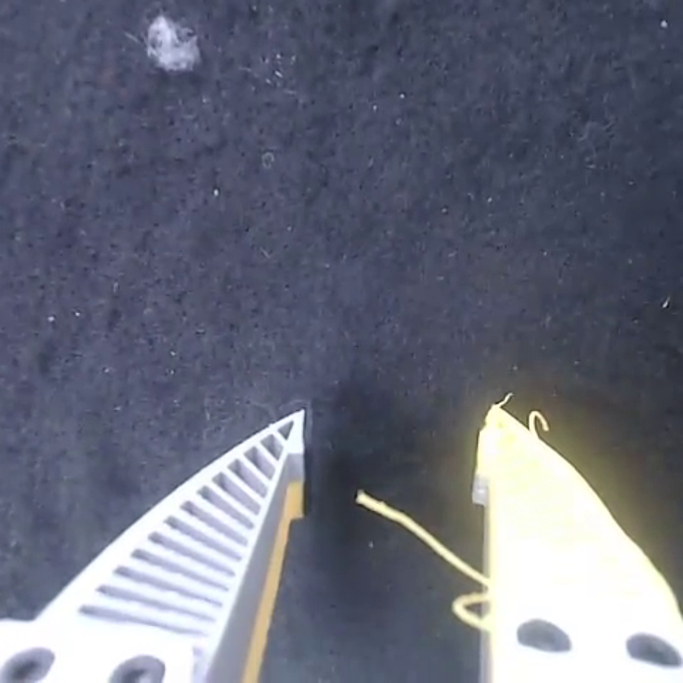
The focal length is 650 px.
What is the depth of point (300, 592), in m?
0.140
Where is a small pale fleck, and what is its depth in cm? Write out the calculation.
Location: (172, 40)
Edge pixels: (147, 34), (199, 60)
Size in pixels = √((199 − 147)² + (60 − 34)²) = 58 px
Actual size ≈ 1.3 cm
Depth = focal length × actual size ÷ size in pixels = 650 × 1.3 ÷ 58 = 14.6 cm
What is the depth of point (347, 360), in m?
0.142
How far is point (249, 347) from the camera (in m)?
0.143
